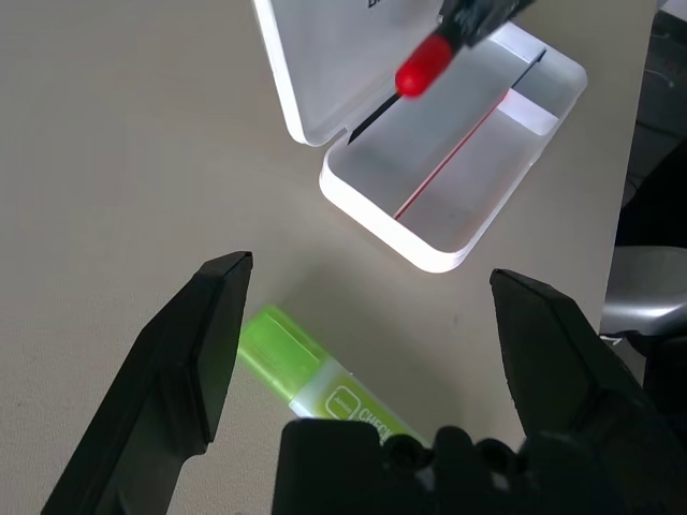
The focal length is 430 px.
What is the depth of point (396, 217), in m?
0.209
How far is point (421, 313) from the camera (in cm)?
19.8
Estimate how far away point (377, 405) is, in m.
0.165
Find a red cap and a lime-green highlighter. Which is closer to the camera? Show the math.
Red cap: pixel (433, 56), depth ~ 12.6 cm
Lime-green highlighter: pixel (318, 388), depth ~ 16.3 cm
Comparison: 12.6 < 16.3
Closer: red cap
